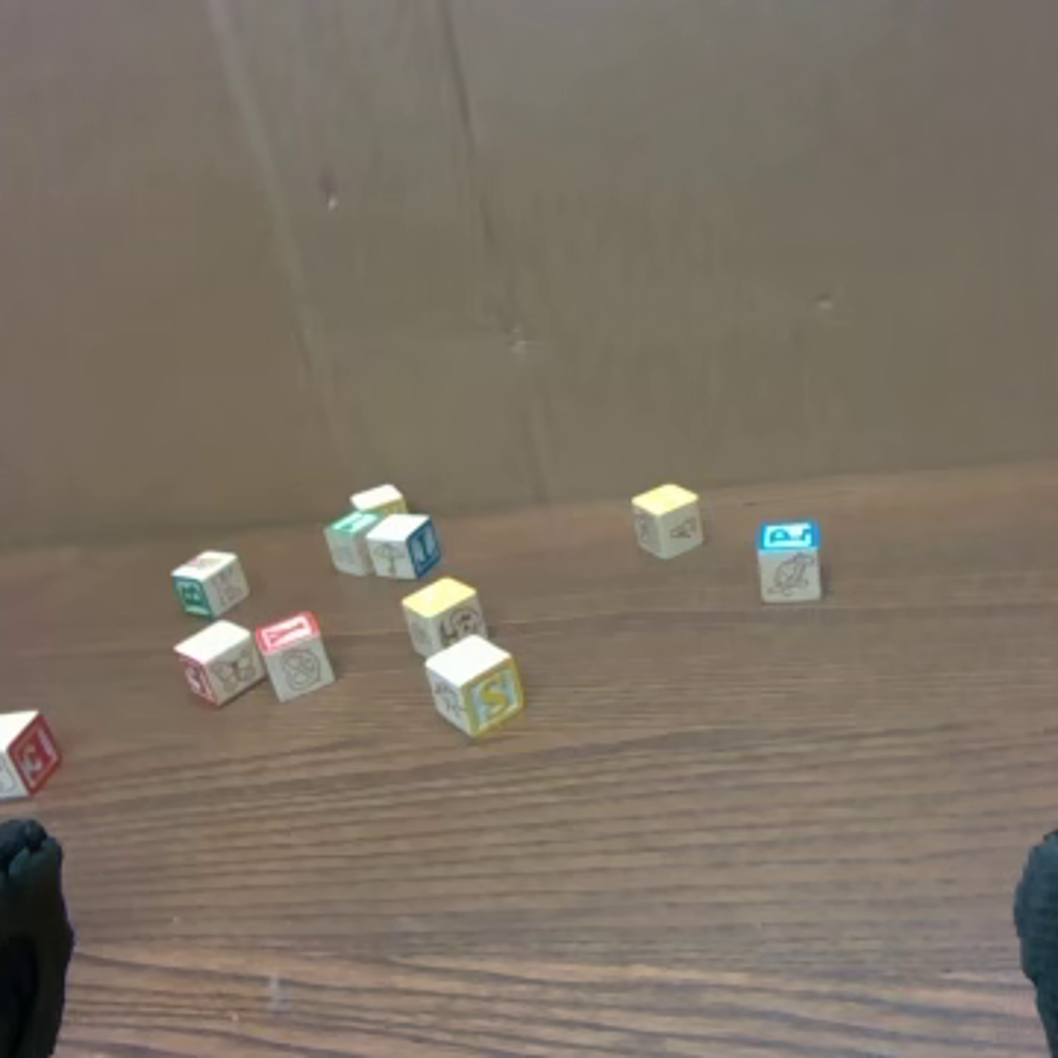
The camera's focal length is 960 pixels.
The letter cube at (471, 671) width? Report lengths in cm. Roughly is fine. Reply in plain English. The span of the letter cube at (471, 671) from edge to edge is 4 cm.
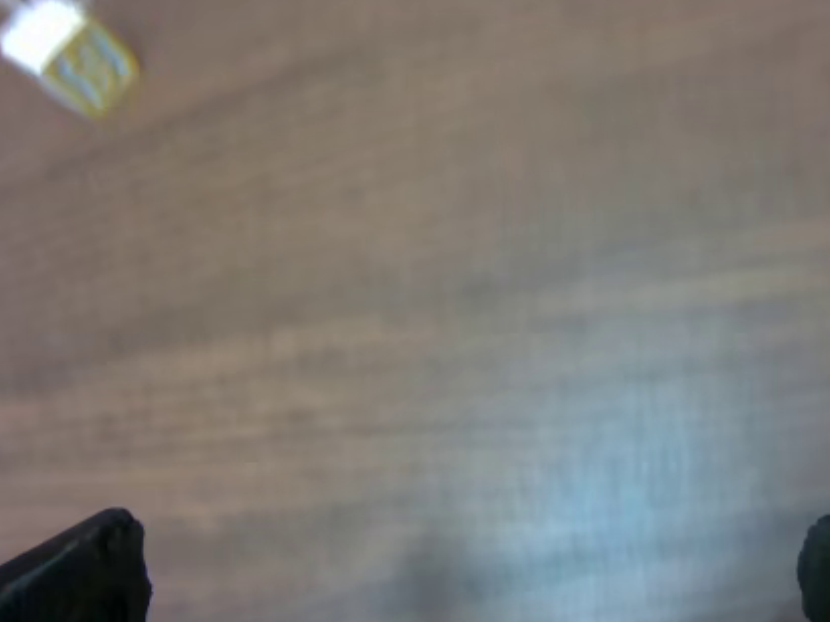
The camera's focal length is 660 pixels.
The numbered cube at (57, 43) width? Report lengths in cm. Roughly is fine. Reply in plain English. The span of the numbered cube at (57, 43) from edge to edge is 3 cm.
